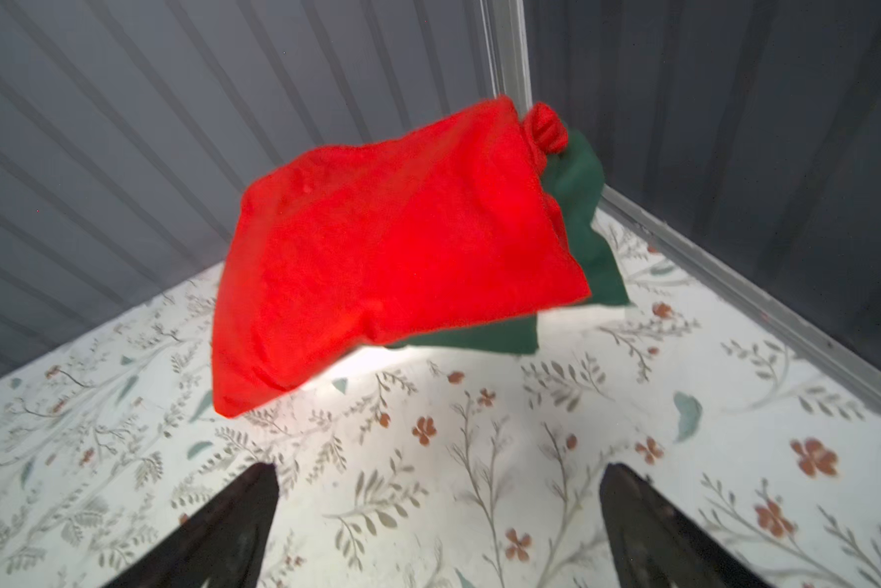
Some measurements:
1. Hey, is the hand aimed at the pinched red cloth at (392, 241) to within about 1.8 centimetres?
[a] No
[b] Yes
[a]
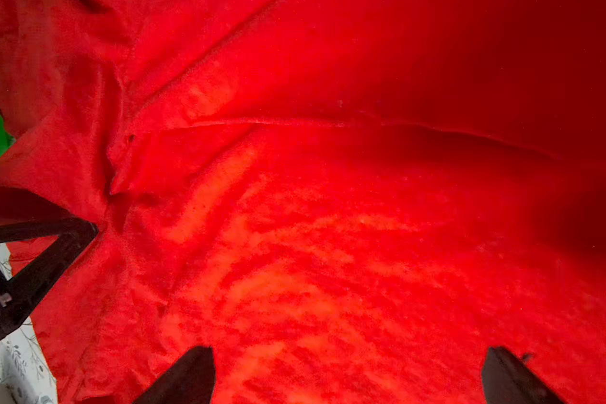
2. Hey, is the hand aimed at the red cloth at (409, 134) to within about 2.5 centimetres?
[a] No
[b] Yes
[a]
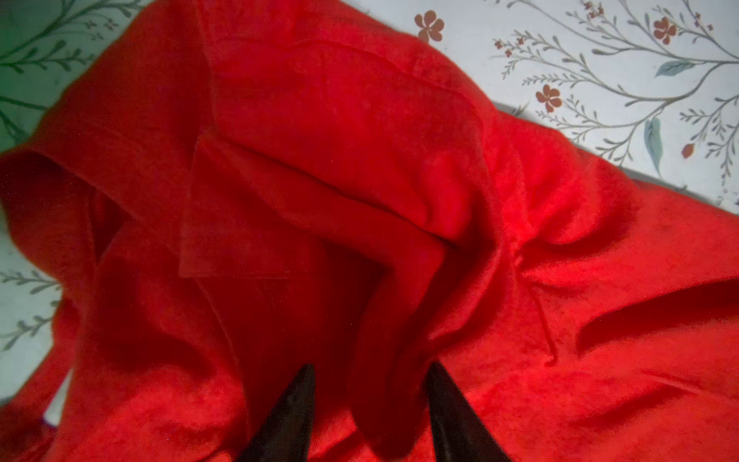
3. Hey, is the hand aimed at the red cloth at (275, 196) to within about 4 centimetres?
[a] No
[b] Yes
[a]
